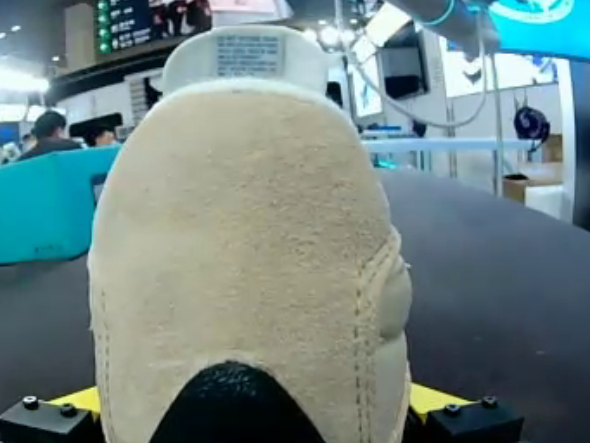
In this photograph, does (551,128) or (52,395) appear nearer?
(52,395)

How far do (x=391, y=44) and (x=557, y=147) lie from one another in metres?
4.24

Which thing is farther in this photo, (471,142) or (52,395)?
(471,142)

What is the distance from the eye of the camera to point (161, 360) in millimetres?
64

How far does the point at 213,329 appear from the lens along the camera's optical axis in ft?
0.21

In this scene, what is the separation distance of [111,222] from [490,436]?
0.10 m

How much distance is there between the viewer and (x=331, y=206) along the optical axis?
0.236ft

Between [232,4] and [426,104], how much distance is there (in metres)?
3.71

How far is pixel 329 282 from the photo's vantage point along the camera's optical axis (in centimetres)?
6.9

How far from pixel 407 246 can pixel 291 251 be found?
312 millimetres

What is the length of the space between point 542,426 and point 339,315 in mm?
127

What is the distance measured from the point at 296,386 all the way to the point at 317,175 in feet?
0.13

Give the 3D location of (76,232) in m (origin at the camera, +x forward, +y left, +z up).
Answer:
(0.419, 0.284, -0.012)

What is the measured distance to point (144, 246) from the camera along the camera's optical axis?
0.219 ft

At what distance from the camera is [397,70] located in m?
5.71

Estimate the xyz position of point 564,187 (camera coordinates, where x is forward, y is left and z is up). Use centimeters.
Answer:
(155.8, -144.4, 20.1)

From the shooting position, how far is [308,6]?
5647 millimetres

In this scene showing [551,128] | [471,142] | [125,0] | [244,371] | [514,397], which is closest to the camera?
[244,371]

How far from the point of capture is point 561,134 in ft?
7.60

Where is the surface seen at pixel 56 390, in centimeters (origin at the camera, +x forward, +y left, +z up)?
(15.6, 13.2, -9.4)

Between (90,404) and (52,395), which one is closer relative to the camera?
(90,404)

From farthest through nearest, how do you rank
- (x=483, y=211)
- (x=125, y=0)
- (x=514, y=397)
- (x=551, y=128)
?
(x=125, y=0) > (x=551, y=128) > (x=483, y=211) > (x=514, y=397)

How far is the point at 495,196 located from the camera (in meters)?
0.56
